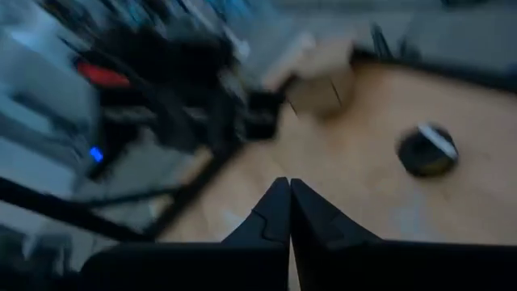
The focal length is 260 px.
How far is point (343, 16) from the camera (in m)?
2.187
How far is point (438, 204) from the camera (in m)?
0.328
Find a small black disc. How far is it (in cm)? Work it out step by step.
Position in the image: (426, 149)
Endpoints: (413, 130), (442, 174)
Span in pixels = √((442 - 413)² + (174 - 130)²) = 53 px
Actual span ≈ 6.8 cm
Distance from the camera = focal length × actual span / span in pixels = 260 × 6.8 / 53 = 33.4 cm
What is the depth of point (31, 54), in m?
3.782
